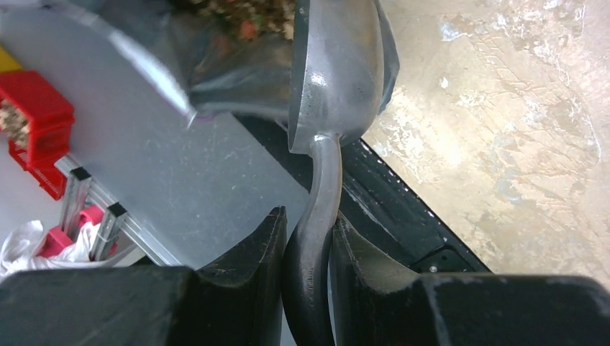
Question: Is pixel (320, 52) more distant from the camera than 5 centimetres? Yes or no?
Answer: Yes.

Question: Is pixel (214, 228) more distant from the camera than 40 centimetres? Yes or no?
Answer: Yes.

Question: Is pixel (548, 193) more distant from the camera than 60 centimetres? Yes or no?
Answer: No.

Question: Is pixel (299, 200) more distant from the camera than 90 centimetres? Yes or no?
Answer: No.

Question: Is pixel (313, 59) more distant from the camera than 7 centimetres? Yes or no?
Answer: Yes.

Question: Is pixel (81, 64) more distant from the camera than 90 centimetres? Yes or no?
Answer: No.

